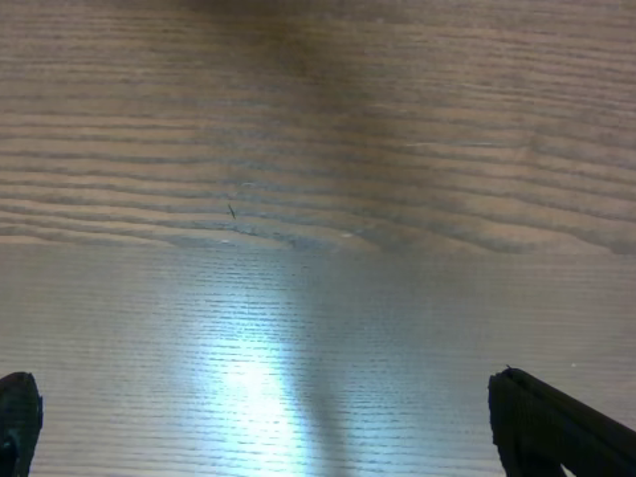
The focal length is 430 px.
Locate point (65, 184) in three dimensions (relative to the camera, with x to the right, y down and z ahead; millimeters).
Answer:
(-162, -34, 262)

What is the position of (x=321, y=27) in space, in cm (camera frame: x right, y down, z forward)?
(0.2, -13.0, 26.5)

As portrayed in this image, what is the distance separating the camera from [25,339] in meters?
0.276

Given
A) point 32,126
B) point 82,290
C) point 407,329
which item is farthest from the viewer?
point 407,329

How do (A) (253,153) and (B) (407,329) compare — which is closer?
(A) (253,153)

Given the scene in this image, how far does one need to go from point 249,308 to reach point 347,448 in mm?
130

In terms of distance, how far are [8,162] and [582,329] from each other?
0.406 meters

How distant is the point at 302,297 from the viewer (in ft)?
0.962

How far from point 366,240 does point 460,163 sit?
0.259ft

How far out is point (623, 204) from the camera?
308 millimetres

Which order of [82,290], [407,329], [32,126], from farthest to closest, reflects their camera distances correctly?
1. [407,329]
2. [82,290]
3. [32,126]

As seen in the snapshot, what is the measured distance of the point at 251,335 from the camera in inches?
11.57

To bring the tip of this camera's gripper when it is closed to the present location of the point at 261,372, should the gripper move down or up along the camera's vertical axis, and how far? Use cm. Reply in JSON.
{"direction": "down", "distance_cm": 6.0}

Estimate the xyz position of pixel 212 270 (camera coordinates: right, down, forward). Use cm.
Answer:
(-7.1, 2.2, 28.3)

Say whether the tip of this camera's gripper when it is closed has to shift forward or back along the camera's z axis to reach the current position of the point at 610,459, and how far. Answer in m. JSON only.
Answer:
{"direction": "back", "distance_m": 0.033}

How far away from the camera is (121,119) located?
0.851 ft

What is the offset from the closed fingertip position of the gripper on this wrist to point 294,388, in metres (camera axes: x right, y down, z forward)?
(-0.008, 0.073, 0.210)

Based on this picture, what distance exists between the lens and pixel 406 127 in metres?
0.281

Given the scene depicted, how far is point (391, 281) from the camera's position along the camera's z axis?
0.981 ft

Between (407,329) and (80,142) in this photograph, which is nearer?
(80,142)

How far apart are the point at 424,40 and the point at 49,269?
11.15 inches

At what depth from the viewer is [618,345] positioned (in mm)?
328

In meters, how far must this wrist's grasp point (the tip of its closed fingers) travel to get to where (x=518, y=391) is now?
0.048

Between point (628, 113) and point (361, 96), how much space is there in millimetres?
177

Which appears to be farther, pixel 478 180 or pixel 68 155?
pixel 478 180

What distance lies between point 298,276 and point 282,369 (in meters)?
0.068

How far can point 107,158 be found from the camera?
0.860 ft
